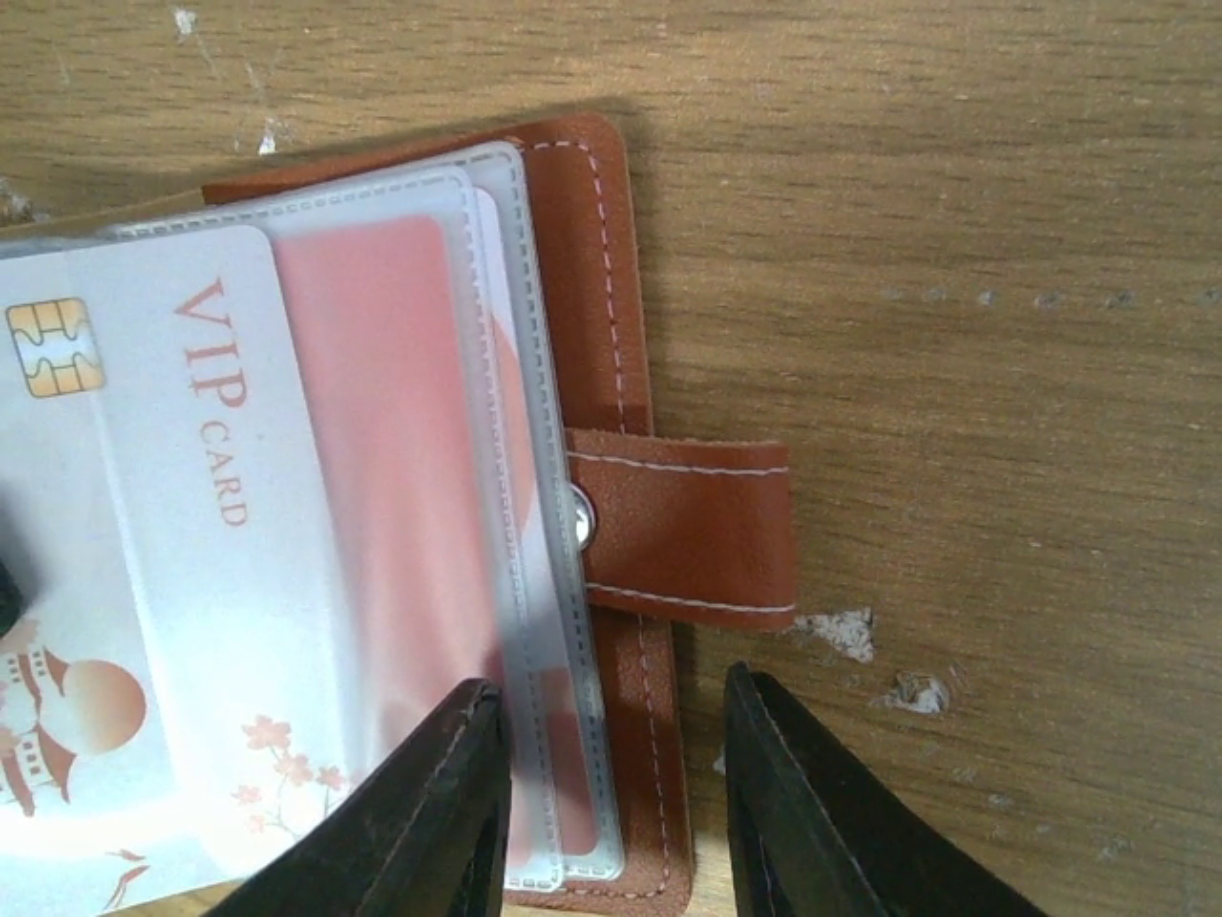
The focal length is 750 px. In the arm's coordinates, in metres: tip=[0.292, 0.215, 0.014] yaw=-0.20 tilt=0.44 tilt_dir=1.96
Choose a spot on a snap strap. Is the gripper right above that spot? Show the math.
Snap strap: pixel (697, 532)
Going straight down, the gripper lands at: (617, 718)
Gap right in the picture ≈ 0.011 m
Gap up in the picture ≈ 0.026 m
Picture right, in the arm's axes = (cos(yaw), sin(yaw)) = (cos(-0.20), sin(-0.20)) = (0.980, -0.199)
Picture up, in the arm's axes = (-sin(yaw), cos(yaw)) = (0.199, 0.980)
Move = gap right × picture right + gap up × picture up = 0.011 × (0.980, -0.199) + 0.026 × (0.199, 0.980) = (0.016, 0.023) m
Goal = tip + move = (0.292, 0.215) + (0.016, 0.023) = (0.308, 0.238) m
Length of the move = √(0.016² + 0.023²) = 0.028 m
Lined up (within 0.02 m)? 0.028 ≥ 0.02, so no
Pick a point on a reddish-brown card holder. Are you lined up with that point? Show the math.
Reddish-brown card holder: pixel (615, 287)
Going straight down, the gripper lands at: (617, 718)
Gap right in the picture ≈ 0.001 m
Gap up in the picture ≈ 0.054 m
Picture right, in the arm's axes = (cos(yaw), sin(yaw)) = (cos(-0.20), sin(-0.20)) = (0.980, -0.199)
Picture up, in the arm's axes = (-sin(yaw), cos(yaw)) = (0.199, 0.980)
Move = gap right × picture right + gap up × picture up = 0.001 × (0.980, -0.199) + 0.054 × (0.199, 0.980) = (0.012, 0.053) m
Goal = tip + move = (0.292, 0.215) + (0.012, 0.053) = (0.304, 0.268) m
Length of the move = √(0.012² + 0.053²) = 0.054 m
Lined up (within 0.02 m)? 0.054 ≥ 0.02, so no
